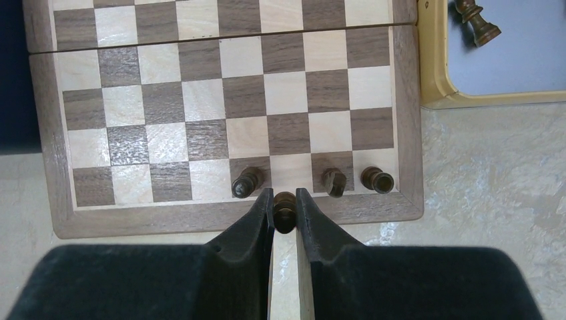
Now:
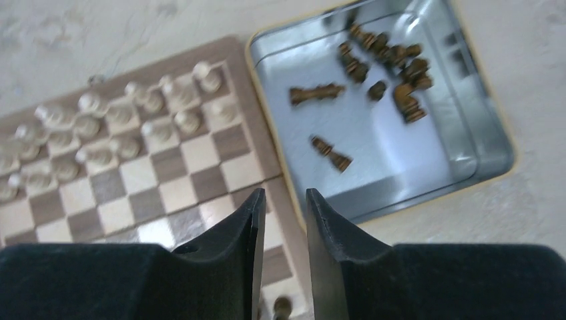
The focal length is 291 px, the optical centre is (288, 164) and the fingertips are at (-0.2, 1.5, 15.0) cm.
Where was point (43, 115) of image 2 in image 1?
out of view
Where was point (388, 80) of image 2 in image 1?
out of view
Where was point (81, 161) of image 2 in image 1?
out of view
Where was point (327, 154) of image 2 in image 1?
[470, 18]
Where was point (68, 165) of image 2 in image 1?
out of view
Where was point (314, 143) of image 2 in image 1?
[454, 5]
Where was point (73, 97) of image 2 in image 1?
out of view
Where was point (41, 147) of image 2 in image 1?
out of view
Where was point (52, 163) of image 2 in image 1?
out of view
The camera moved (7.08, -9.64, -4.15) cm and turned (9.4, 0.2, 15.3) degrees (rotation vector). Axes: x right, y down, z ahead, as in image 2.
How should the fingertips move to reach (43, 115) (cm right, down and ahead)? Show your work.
Match in image 1: out of view, so can't triangulate
Estimated depth: about 22.1 cm
Right of the camera: about -18.9 cm
Down from the camera: about -3.8 cm
Offset = (right, down, depth) - fingertips = (-18.9, -3.8, 22.1) - (-0.2, 1.5, 15.0) = (-18.7, -5.3, 7.1) cm
Would closing now pinch that exact spot? no
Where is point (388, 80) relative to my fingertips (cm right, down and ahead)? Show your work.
Match in image 1: out of view, so can't triangulate
Estimated depth: about 29.0 cm
Right of the camera = (x - centre x) * depth / focal length = (388 - 288) * 29.0 / 291 = 10.0 cm
Down from the camera = (y - centre y) * depth / focal length = (80 - 164) * 29.0 / 291 = -8.4 cm
Offset = (right, down, depth) - fingertips = (10.0, -8.4, 29.0) - (-0.2, 1.5, 15.0) = (10.2, -9.9, 14.0) cm
Would closing now pinch that exact spot? no
